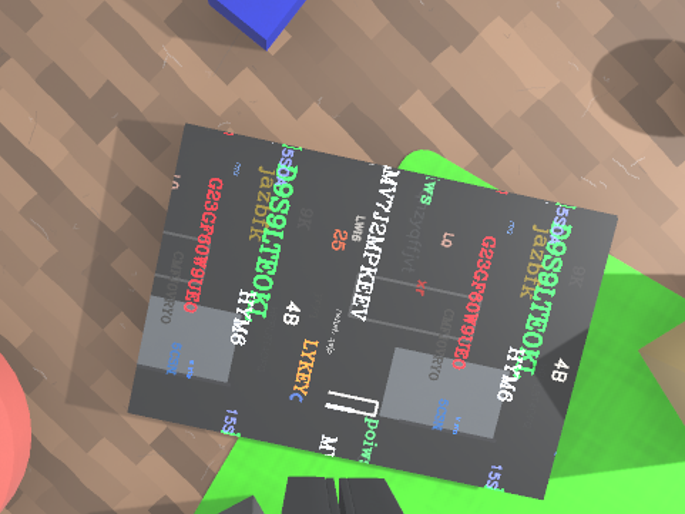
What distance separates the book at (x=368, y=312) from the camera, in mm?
322 millimeters
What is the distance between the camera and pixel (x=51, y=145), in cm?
32.0 centimeters
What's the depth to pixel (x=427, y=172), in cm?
33.7 centimeters
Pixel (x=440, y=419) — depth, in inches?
13.0 inches
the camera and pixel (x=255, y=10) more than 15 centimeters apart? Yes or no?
Yes
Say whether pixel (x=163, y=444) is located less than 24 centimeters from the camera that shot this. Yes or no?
No
